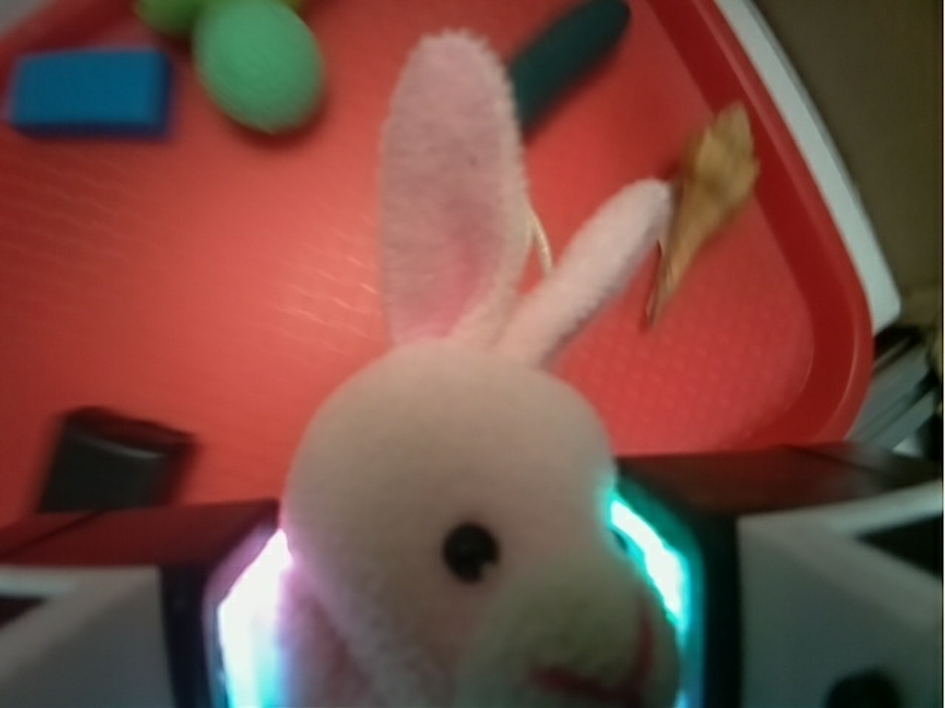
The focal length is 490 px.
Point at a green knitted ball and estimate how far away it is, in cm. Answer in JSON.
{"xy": [260, 67], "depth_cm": 14.6}
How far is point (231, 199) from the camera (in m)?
0.177
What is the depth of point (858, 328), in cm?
18.4
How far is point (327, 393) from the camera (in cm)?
18.1
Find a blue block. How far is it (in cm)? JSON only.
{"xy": [96, 92], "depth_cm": 16.2}
